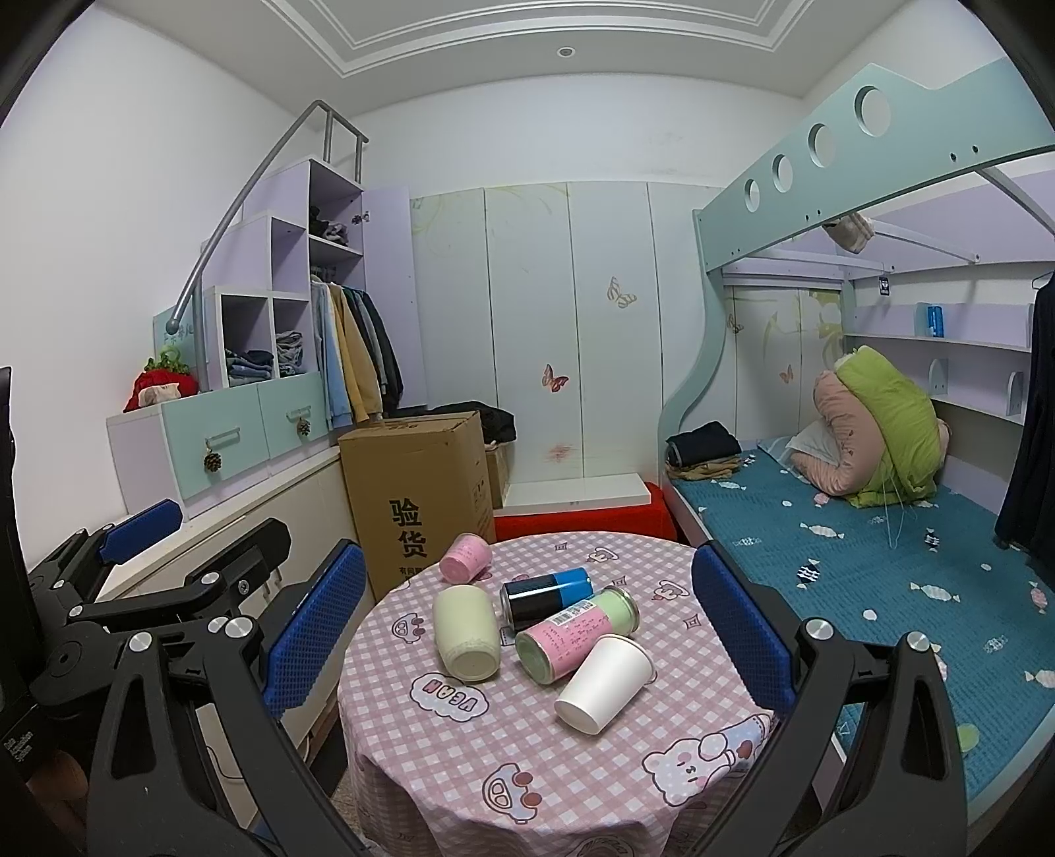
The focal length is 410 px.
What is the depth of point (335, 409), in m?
1.379
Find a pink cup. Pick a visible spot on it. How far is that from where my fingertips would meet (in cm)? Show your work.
Where the fingertips would meet: pixel (529, 541), depth ≈ 12.9 cm
Pink cup: pixel (465, 558), depth ≈ 60.1 cm
Ahead = object depth - fingertip depth = 60.1 - 12.9 = 47.2 cm
Right of the fingertips ≈ -9.4 cm
Down from the fingertips ≈ 16.2 cm
Total distance = √(ahead² + right² + down²) = √(47.2² + (-9.4)² + 16.2²) = 50.8 cm
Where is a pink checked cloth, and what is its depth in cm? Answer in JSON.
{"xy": [502, 745], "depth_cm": 30.1}
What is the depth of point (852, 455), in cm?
114.1
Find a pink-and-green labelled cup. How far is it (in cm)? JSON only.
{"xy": [577, 635], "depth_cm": 39.2}
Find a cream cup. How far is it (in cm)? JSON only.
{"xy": [463, 631], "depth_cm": 39.5}
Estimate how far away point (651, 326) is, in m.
1.811
